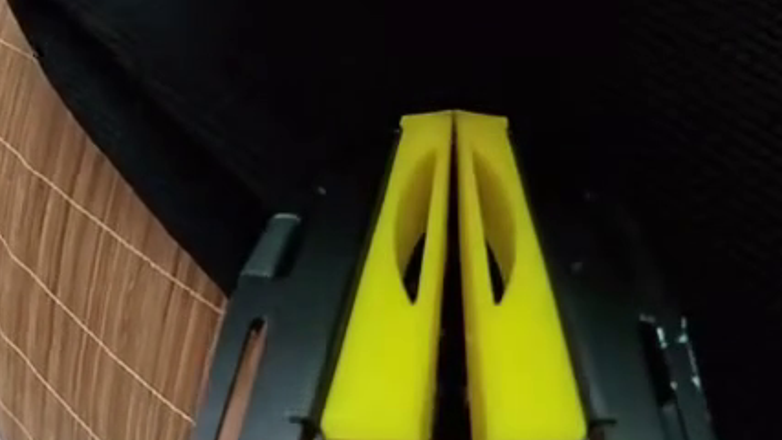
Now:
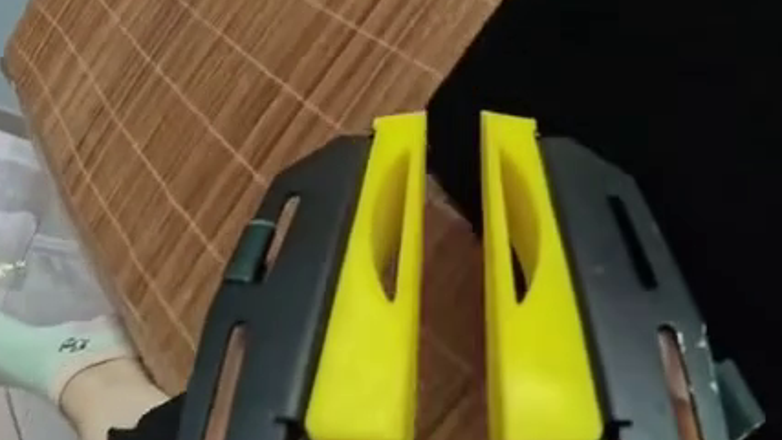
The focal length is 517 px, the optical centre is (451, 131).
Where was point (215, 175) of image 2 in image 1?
[25, 301]
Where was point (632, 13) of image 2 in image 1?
out of view
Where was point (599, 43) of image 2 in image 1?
[283, 66]
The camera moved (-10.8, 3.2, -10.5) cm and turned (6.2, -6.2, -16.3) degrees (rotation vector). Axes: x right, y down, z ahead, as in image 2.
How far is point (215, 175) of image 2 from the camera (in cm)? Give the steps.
Same point in image 1: (25, 301)
Lens distortion: too large to triangulate
Depth ≈ 42.9 cm
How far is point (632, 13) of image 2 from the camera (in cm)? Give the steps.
Same point in image 1: out of view, so can't triangulate
Depth ≈ 26.3 cm
